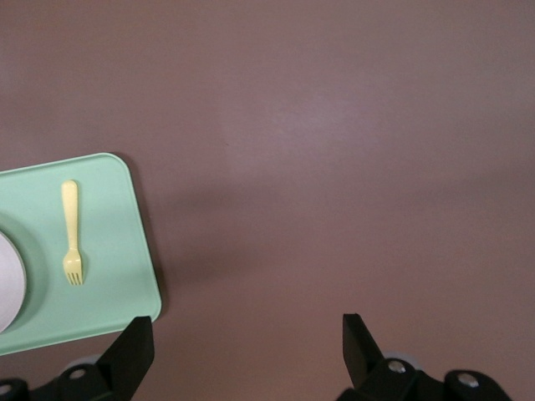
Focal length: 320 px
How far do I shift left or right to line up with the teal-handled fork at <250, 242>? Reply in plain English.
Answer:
This photo doesn't show any teal-handled fork.
At which pixel can you see the fork, and how far away, in millimeters?
Answer:
<72, 232>, 472 millimeters
What lateral offset separates the tray at <116, 275> from the gripper's fingertips? Reply in plain English.
Answer:
217 millimeters to the left, roughly.
